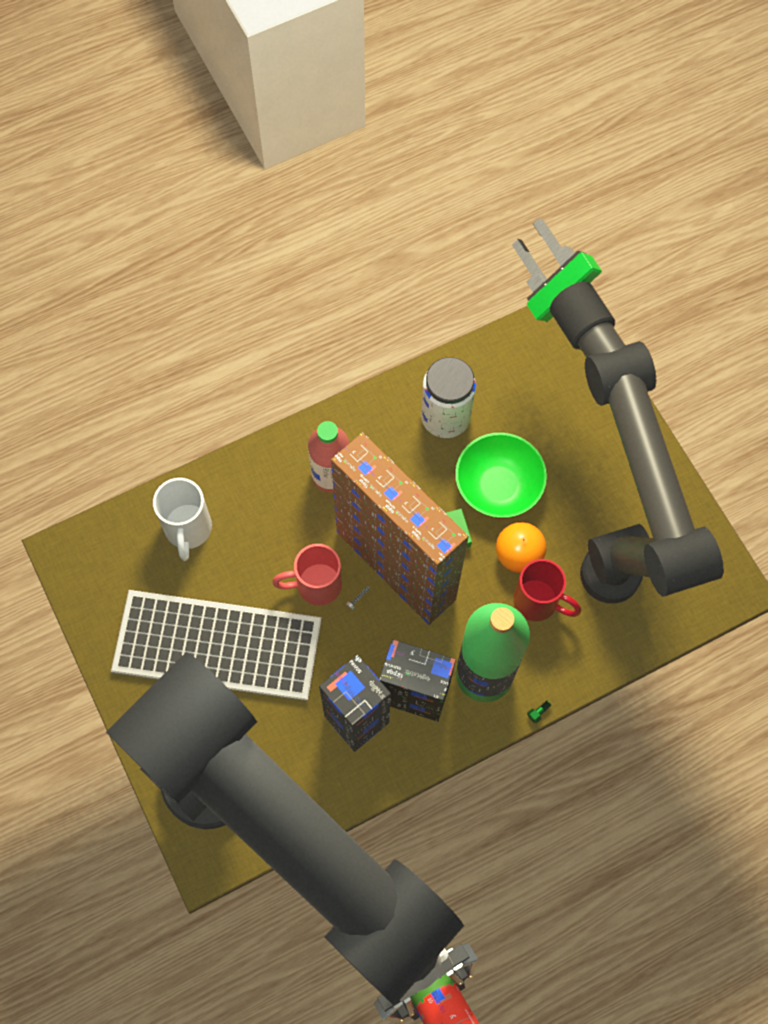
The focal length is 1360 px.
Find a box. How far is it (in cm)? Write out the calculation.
Location: (417, 679)
Edge pixels: (382, 670), (447, 690)
Apparent span = √((447 - 382)² + (690 - 670)²) = 68 px
Actual span ≈ 9.7 cm
Distance from the camera = focal length · actual span / apparent span = 1360 · 9.7 / 68 = 194.0 cm
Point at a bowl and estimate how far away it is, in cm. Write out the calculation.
Location: (501, 475)
Edge pixels: (456, 475), (545, 475)
Apparent span = 545 - 456 = 89 px
Actual span ≈ 14.0 cm
Distance from the camera = focal length · actual span / apparent span = 1360 · 14.0 / 89 = 213.9 cm
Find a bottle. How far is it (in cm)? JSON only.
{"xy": [323, 452], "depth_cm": 204.8}
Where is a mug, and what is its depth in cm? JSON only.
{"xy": [180, 508], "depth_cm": 216.0}
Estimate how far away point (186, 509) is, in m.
2.160
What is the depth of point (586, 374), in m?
1.935
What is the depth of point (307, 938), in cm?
264.1
